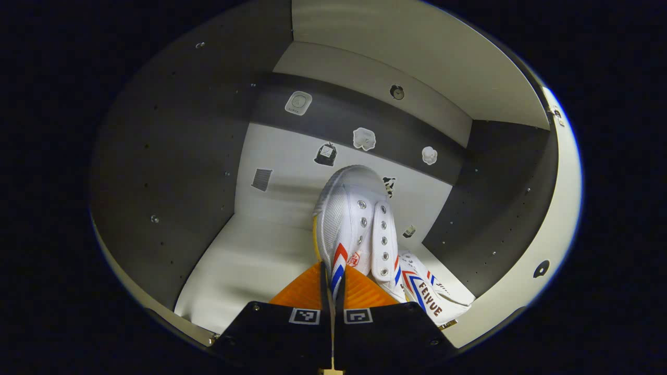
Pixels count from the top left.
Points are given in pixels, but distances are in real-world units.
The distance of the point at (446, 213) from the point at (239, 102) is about 503 millimetres.
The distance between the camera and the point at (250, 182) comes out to 278 millimetres.
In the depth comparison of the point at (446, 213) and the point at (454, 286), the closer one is the point at (454, 286).
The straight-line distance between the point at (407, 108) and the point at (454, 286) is 429 millimetres.
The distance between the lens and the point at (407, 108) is 265 millimetres.
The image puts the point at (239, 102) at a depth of 168 millimetres.
